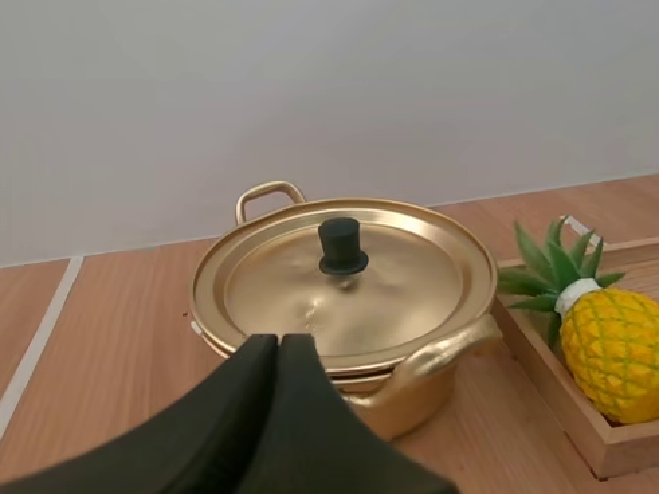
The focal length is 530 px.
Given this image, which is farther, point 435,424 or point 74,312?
point 74,312

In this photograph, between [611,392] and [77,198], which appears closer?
[611,392]

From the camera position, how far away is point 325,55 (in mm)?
434

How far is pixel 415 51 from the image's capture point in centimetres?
44.4

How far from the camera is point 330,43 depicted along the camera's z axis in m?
0.430

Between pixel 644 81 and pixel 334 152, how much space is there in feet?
1.018

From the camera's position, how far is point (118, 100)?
1.394 feet

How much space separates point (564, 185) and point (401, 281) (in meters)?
0.335

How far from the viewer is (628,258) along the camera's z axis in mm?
390

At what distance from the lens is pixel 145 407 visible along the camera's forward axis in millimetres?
321

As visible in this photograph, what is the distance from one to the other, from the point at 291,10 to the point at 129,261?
260mm

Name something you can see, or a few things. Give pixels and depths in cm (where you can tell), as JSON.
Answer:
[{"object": "pot", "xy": [415, 398]}, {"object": "pineapple", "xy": [630, 352], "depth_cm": 24.4}]

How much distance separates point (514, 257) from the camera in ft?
1.416

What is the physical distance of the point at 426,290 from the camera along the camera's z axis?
0.278 meters

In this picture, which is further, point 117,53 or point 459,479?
point 117,53

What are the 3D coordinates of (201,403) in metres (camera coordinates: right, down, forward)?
(-0.020, 0.025, 0.085)

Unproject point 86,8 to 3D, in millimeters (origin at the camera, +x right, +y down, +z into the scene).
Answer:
(-184, -181, 387)

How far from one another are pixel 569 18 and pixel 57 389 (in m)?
0.501
